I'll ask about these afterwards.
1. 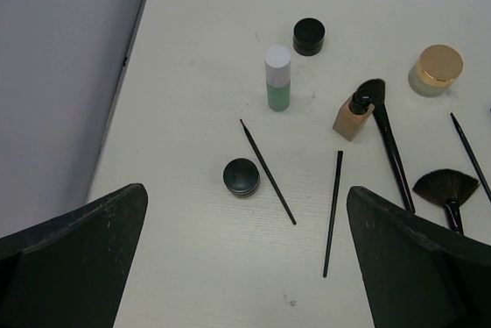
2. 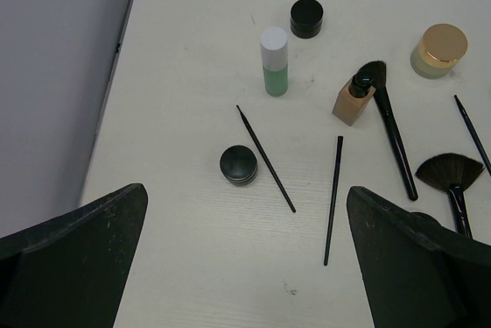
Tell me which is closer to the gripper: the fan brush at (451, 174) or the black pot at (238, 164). The black pot
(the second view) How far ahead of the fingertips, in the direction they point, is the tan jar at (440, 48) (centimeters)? 28.7 centimetres
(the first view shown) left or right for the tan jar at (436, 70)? Right
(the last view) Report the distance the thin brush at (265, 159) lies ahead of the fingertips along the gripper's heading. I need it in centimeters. 19.3 centimetres
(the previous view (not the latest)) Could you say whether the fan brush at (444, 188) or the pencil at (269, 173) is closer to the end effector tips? The pencil
